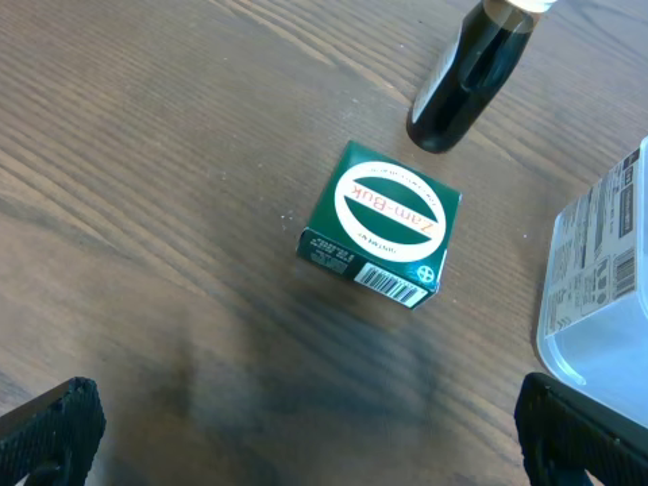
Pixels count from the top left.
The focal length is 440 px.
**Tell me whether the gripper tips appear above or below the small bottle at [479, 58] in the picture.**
Below.

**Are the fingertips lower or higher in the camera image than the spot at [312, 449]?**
Higher.

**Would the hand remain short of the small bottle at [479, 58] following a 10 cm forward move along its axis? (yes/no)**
Yes.

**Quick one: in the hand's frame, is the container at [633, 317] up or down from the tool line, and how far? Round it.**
2 cm down.

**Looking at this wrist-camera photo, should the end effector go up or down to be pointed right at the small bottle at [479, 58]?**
Up.

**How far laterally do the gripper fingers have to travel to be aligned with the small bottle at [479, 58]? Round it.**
9 cm to the right.

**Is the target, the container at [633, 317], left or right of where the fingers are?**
Right.

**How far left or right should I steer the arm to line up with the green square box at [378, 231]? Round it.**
4 cm to the right.

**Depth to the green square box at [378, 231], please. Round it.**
20 cm.

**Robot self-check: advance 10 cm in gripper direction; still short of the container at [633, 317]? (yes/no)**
No.

